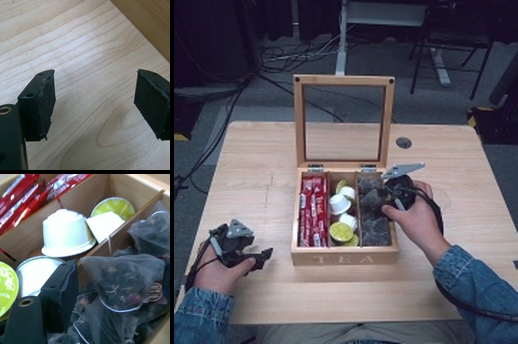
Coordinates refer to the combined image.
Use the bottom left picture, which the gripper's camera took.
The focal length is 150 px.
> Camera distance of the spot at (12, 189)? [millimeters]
177 millimeters
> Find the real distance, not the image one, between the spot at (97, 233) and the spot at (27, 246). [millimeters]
73 millimeters
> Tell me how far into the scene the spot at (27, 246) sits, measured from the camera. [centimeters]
16.1 centimeters
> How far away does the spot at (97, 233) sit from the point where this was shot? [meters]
0.134 meters
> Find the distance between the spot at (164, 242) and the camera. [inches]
4.4 inches
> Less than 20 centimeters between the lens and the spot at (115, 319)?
yes
